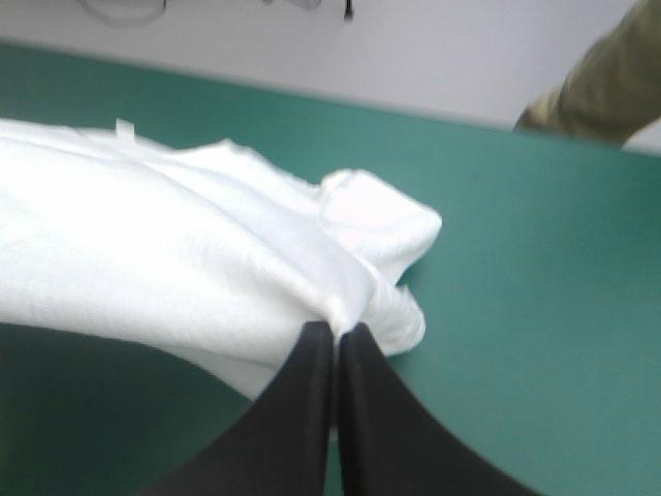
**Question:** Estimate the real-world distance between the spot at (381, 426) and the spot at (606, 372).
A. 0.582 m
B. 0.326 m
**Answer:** B. 0.326 m

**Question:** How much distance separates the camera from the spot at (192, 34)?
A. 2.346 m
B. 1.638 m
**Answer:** B. 1.638 m

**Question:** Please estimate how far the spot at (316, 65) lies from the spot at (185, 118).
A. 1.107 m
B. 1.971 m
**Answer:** A. 1.107 m

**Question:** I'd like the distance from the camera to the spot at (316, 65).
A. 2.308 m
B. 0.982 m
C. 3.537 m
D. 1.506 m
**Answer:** D. 1.506 m

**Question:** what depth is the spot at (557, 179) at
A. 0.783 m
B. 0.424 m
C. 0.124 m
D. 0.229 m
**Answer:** B. 0.424 m

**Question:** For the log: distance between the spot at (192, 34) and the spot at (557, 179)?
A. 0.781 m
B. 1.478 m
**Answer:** B. 1.478 m

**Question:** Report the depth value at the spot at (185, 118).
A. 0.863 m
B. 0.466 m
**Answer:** B. 0.466 m

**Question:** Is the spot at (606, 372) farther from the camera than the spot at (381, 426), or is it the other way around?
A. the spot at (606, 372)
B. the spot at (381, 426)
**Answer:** A. the spot at (606, 372)

